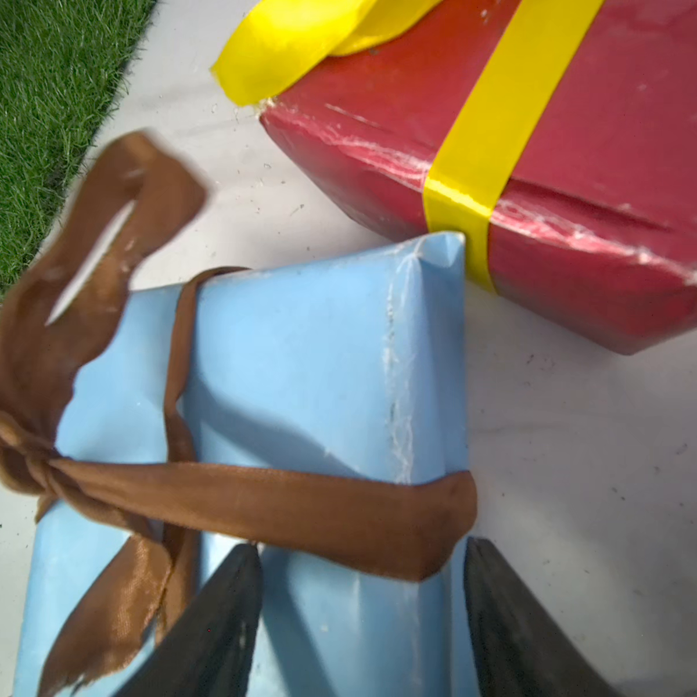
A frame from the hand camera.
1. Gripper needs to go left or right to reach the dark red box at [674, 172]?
right
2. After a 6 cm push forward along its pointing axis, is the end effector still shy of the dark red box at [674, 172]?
no
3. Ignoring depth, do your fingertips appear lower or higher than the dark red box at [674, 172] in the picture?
lower
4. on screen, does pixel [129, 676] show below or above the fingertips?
below
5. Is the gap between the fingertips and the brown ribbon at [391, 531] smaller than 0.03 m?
yes
